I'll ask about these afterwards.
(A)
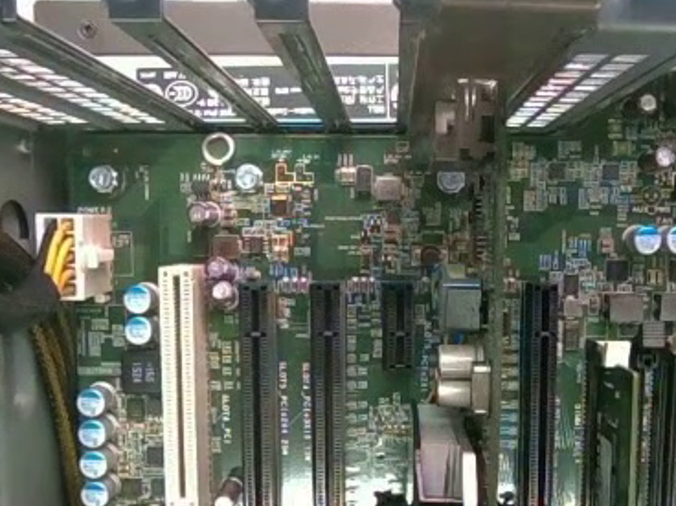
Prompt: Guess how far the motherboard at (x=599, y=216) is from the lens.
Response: 20.6 centimetres

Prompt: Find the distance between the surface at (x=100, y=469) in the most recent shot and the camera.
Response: 21.1 centimetres

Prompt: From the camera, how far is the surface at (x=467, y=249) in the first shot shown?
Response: 21.0 centimetres

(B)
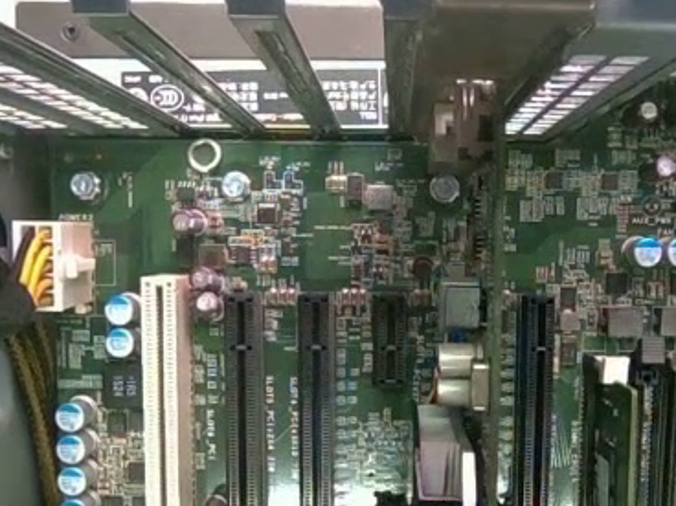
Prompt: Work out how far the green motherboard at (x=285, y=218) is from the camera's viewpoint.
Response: 20.6 centimetres

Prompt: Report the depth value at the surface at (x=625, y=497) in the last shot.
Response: 17.3 centimetres

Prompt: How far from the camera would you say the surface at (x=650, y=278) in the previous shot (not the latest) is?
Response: 20.5 centimetres

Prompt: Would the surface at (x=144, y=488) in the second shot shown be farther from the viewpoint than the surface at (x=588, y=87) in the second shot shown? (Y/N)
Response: Y

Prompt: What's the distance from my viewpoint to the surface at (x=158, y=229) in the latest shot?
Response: 20.9 centimetres

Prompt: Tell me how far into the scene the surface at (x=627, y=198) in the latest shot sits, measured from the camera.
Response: 19.8 centimetres

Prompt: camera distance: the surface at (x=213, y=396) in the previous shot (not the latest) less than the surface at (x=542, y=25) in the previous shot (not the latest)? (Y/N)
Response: N

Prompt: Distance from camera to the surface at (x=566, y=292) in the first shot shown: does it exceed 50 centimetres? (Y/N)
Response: N

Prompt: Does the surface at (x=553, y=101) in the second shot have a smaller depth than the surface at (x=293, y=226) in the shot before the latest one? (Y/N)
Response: Y

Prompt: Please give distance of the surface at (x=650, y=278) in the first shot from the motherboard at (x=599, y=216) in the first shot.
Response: 2.4 centimetres

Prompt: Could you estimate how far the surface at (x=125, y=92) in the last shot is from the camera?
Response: 15.5 centimetres

